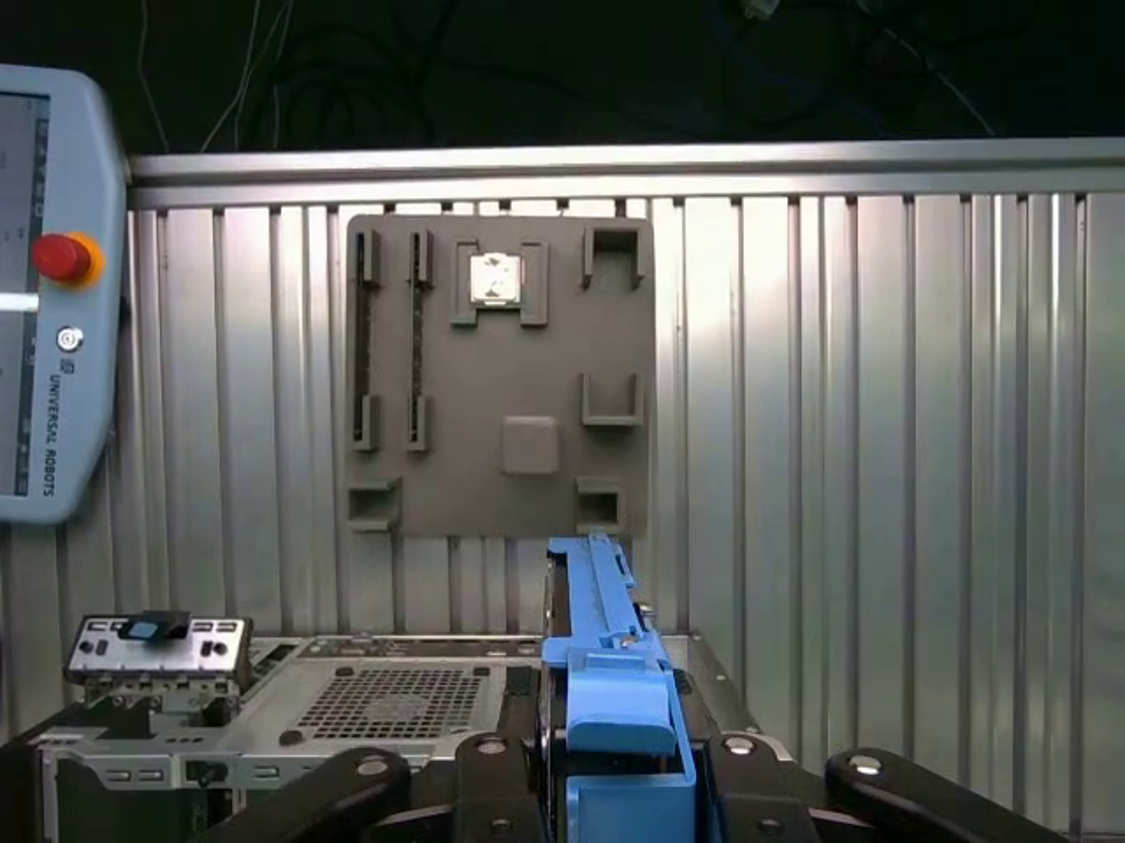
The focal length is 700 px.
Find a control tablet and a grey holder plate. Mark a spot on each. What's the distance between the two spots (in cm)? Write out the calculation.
Control tablet: pixel (55, 297), depth ≈ 44.6 cm
Grey holder plate: pixel (501, 376), depth ≈ 47.5 cm
Offset across the image ≈ 29.2 cm
Depth offset = 47.5 - 44.6 = 2.9 cm
Total distance = √(offset across the image² + depth offset²) = √(29.2² + 2.9²) = 29.3 cm
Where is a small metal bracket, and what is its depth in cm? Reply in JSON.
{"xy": [159, 648], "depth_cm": 35.5}
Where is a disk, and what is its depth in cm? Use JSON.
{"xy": [595, 615], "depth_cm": 16.5}
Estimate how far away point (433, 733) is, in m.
0.335
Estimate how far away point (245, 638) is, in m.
0.361
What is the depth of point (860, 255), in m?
0.482
